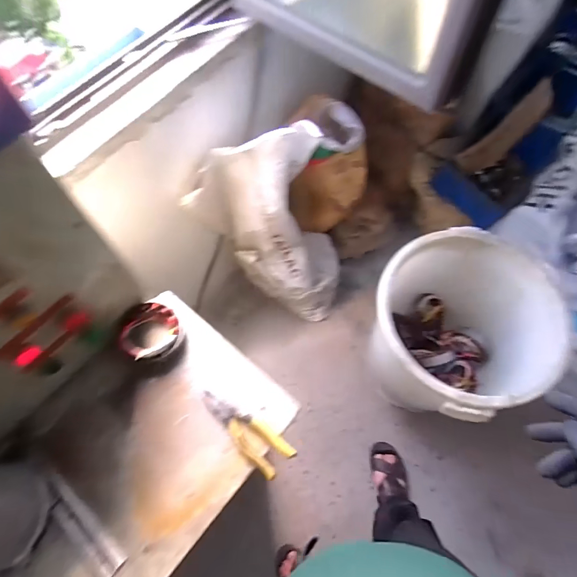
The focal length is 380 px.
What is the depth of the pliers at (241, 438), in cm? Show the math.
Opposite edges: (202, 397), (273, 467)
Real size across the view ≈ 16.9 cm
Size in the image = √((273 - 202)² + (467 - 397)²) = 100 px
Distance = focal length · real size / size in the image = 380 · 16.9 / 100 = 64.2 cm
